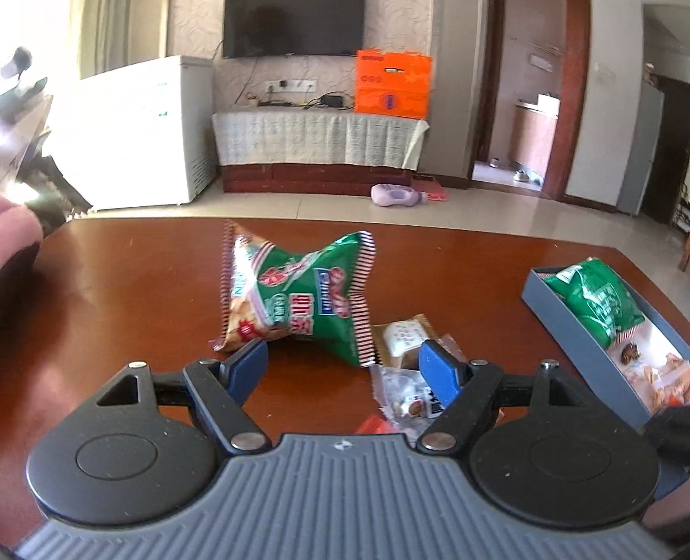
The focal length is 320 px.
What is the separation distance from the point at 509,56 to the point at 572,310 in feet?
12.510

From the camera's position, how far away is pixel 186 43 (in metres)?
1.666

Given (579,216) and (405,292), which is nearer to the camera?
(405,292)

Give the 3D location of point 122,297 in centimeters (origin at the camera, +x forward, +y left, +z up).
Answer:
(31.1, 25.8, -3.2)

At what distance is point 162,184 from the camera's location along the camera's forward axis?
5.265ft

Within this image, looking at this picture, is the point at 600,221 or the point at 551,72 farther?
the point at 551,72

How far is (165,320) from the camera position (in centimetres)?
29.0

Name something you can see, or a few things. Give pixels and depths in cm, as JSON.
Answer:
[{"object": "big green snack bag", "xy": [297, 297], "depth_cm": 23.5}, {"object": "blue box", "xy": [556, 318], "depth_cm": 28.8}]

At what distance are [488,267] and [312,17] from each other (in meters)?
2.034

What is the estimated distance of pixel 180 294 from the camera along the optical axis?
32.7 centimetres

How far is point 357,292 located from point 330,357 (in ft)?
0.199

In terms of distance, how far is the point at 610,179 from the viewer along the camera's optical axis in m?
2.234

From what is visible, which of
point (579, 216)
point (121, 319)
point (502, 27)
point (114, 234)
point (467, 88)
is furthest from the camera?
point (502, 27)

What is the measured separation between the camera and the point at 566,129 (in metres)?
2.067

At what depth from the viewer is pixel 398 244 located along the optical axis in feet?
1.475

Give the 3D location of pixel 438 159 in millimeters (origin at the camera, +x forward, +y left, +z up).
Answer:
(2157, -678, 800)

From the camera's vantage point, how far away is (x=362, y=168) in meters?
1.837

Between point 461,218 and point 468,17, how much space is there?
1.456 m
